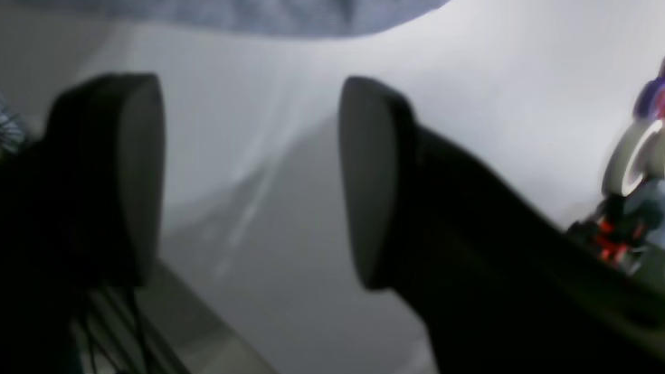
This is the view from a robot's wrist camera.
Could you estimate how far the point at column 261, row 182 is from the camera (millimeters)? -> It's about 272 millimeters away.
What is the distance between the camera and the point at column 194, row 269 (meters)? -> I'd say 0.264 meters.
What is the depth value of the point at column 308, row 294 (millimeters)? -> About 356 millimeters from the camera.
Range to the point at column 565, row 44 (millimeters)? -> It's roughly 494 millimeters from the lens.
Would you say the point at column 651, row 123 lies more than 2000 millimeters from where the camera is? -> no
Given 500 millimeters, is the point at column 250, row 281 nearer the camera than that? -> yes
